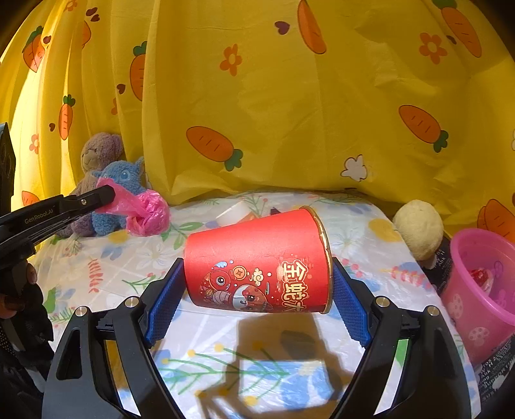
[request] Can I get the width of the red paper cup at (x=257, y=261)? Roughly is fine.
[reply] About 6 centimetres
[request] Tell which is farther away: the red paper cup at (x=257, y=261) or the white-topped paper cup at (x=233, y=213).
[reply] The white-topped paper cup
